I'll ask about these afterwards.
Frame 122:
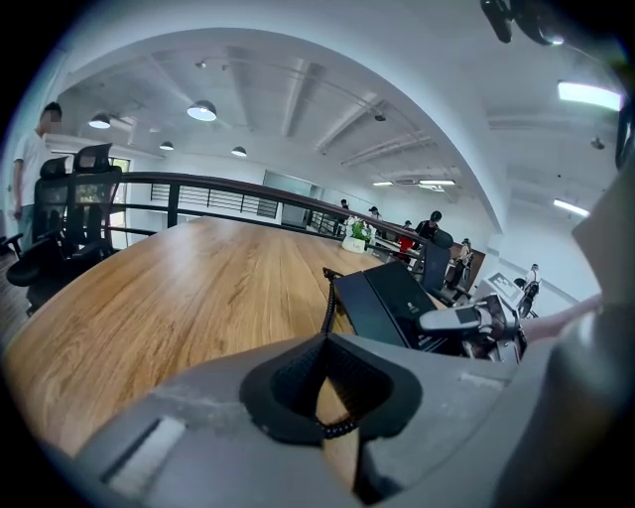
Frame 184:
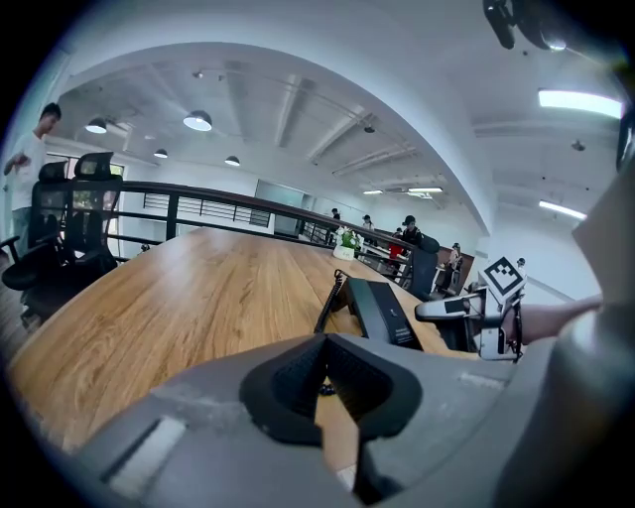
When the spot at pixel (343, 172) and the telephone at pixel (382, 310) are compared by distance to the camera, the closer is the telephone at pixel (382, 310).
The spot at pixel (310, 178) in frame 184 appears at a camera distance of 5.57 m.
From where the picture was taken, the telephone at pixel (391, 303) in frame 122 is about 0.19 m away.
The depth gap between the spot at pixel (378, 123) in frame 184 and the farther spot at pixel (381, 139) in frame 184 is 0.72 m.
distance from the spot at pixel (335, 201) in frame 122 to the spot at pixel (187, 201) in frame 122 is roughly 5.93 m
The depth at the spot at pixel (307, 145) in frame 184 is 4.53 m.
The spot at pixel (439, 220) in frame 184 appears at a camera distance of 4.24 m.
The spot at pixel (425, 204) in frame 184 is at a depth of 4.70 m.
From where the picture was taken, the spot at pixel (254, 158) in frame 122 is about 4.80 m away.
